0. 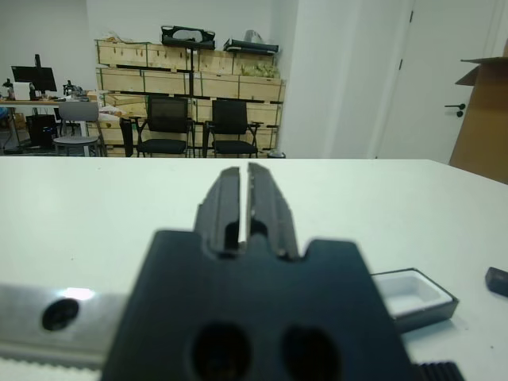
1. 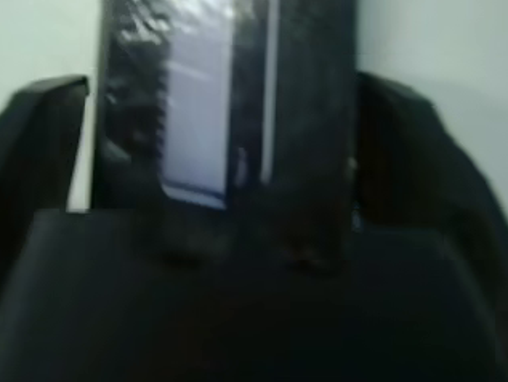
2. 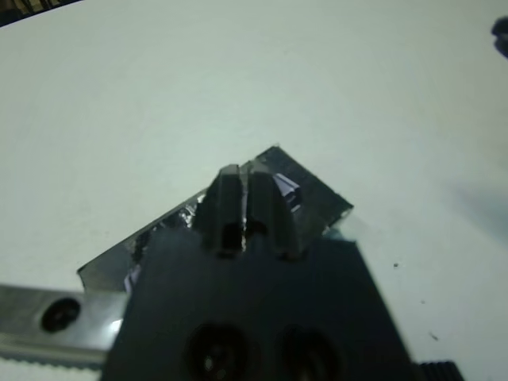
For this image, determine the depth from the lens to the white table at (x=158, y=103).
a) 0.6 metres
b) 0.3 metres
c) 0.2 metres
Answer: c) 0.2 metres
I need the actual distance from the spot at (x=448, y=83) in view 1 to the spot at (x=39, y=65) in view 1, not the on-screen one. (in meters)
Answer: 0.1 metres
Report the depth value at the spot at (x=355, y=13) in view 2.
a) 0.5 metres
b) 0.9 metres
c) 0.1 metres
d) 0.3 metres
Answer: d) 0.3 metres
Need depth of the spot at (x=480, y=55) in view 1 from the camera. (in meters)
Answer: 0.1 metres
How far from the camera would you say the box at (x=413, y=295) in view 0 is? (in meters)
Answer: 0.2 metres
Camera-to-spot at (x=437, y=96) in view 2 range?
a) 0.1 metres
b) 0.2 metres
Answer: b) 0.2 metres
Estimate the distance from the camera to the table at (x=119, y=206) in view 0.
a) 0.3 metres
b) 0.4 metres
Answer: b) 0.4 metres
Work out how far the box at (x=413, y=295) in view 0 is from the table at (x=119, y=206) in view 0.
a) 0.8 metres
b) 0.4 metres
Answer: b) 0.4 metres
